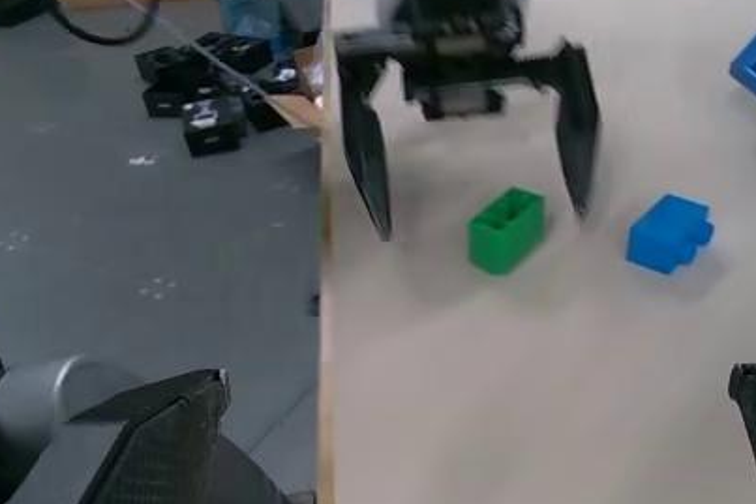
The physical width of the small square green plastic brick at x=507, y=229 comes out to 0.025m.
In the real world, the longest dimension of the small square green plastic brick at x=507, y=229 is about 0.037m.
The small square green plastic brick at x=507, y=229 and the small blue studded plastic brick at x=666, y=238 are 0.060m apart.
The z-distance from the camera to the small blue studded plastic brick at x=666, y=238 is 0.279m.
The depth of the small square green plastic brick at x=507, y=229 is 0.275m.
